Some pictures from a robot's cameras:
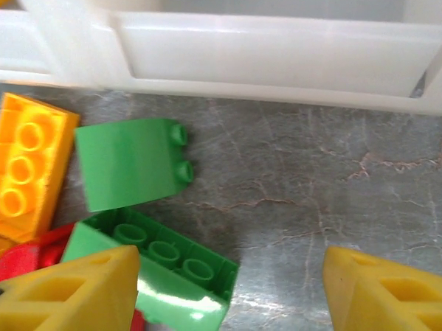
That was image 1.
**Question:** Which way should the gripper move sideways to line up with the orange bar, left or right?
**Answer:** Left

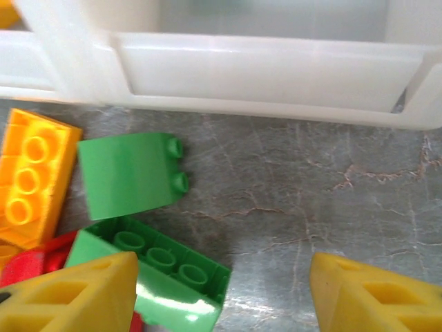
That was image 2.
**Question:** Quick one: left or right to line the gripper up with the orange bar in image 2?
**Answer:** Left

